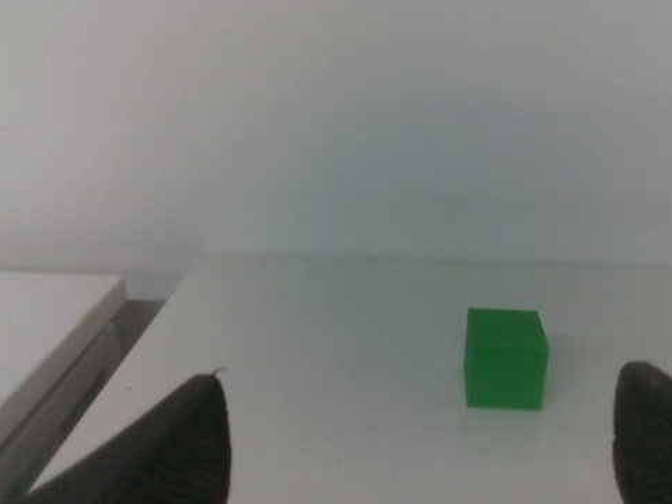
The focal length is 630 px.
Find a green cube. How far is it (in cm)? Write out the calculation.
Location: (507, 347)
Endpoints: (503, 408), (508, 310)
Size in pixels = √((508 - 503)² + (408 - 310)²) = 98 px
True size ≈ 6.9 cm
Depth = focal length × true size / size in pixels = 630 × 6.9 / 98 = 44.4 cm
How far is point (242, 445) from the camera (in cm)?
39.6
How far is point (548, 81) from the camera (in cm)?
57.8
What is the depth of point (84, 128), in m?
0.60
